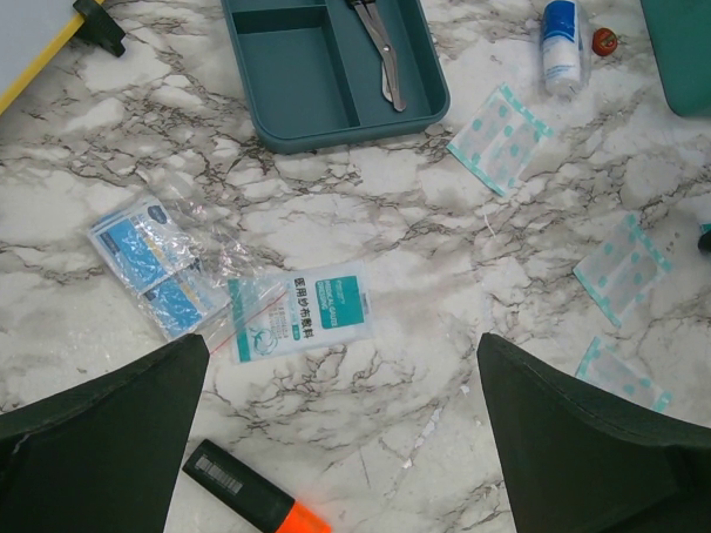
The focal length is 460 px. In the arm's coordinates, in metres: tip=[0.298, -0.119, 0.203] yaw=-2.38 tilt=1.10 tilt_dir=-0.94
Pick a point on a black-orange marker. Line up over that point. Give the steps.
Black-orange marker: pixel (256, 498)
Spot straight below the gripper: (288, 365)
Offset right in the picture ≈ -0.018 m
Offset up in the picture ≈ -0.085 m
Picture right, in the arm's axes = (cos(yaw), sin(yaw)) = (cos(-2.38), sin(-2.38)) = (-0.724, -0.690)
Picture up, in the arm's axes = (-sin(yaw), cos(yaw)) = (0.690, -0.724)
Move = offset right · picture right + offset up · picture up = -0.018 · (-0.724, -0.690) + (-0.085) · (0.690, -0.724) = (-0.046, 0.074) m
Target = tip + move = (0.298, -0.119) + (-0.046, 0.074) = (0.252, -0.045) m
Length of the move = √((-0.046)² + 0.074²) = 0.087 m
Lined up already (within 0.02 m)? 0.087 ≥ 0.02, so no
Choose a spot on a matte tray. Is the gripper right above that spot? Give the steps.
Matte tray: pixel (310, 63)
Spot straight below the gripper: (288, 365)
Offset right in the picture ≈ 0.007 m
Offset up in the picture ≈ 0.239 m
Picture right, in the arm's axes = (cos(yaw), sin(yaw)) = (cos(-2.38), sin(-2.38)) = (-0.724, -0.690)
Picture up, in the arm's axes = (-sin(yaw), cos(yaw)) = (0.690, -0.724)
Move = offset right · picture right + offset up · picture up = 0.007 · (-0.724, -0.690) + 0.239 · (0.690, -0.724) = (0.160, -0.178) m
Target = tip + move = (0.298, -0.119) + (0.160, -0.178) = (0.458, -0.297) m
Length of the move = √(0.160² + (-0.178)²) = 0.239 m
Lined up (within 0.02 m)? 0.239 ≥ 0.02, so no
